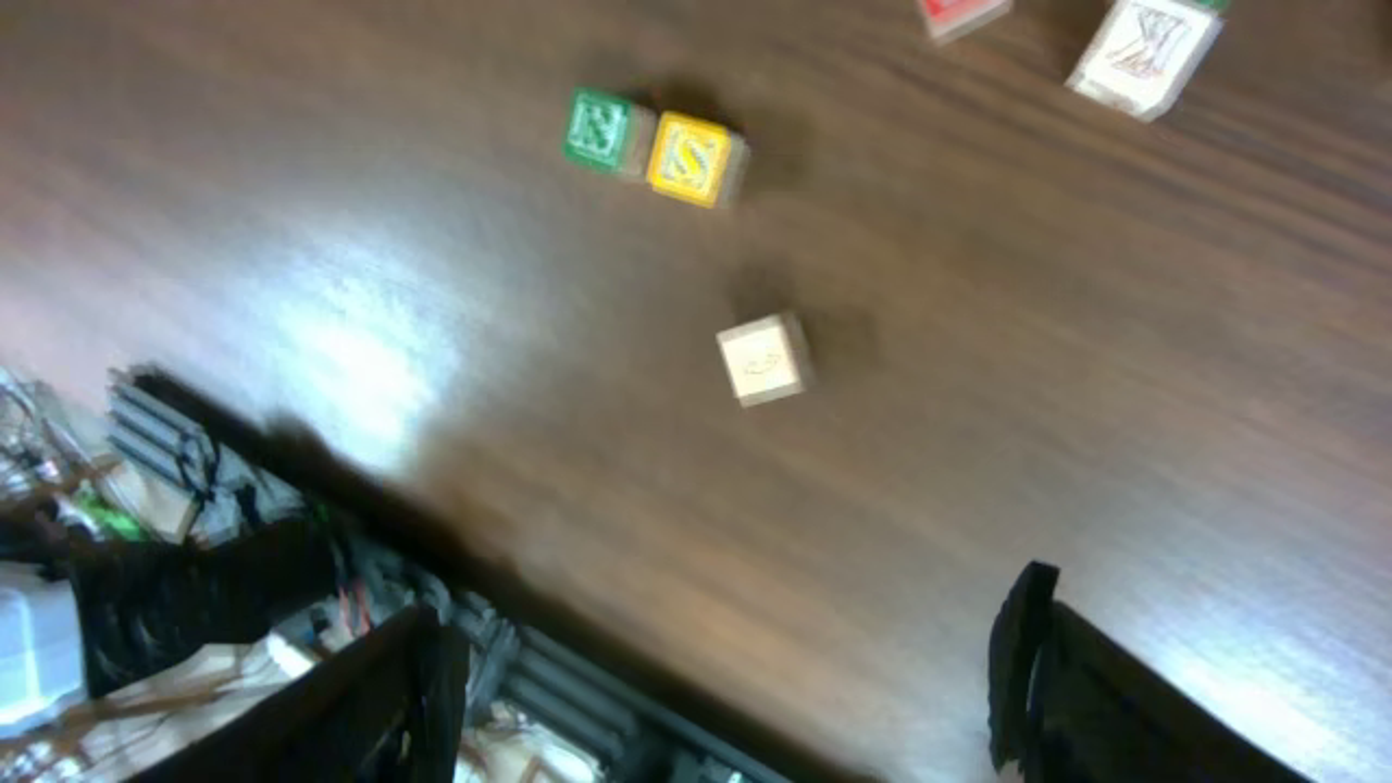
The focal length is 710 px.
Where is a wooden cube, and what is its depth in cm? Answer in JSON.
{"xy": [762, 346], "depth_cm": 31.3}
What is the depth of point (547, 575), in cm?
41.0
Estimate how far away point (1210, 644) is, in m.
0.298
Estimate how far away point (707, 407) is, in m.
0.355
